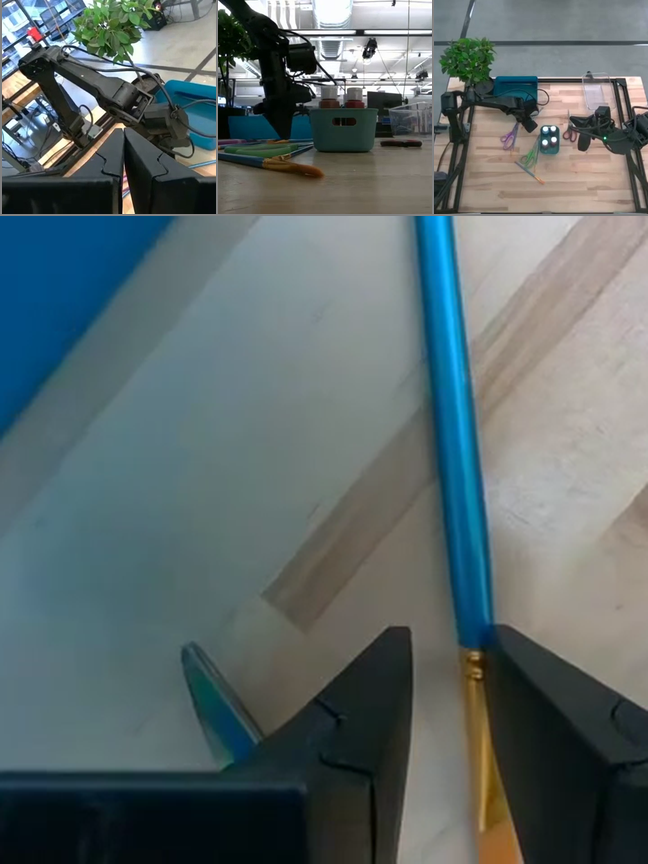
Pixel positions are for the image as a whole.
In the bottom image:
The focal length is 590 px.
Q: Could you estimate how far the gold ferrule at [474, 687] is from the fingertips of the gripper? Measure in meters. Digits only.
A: 0.011
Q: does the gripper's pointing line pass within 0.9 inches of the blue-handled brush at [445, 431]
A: No.
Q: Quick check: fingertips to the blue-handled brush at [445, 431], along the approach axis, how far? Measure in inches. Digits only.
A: 0.4
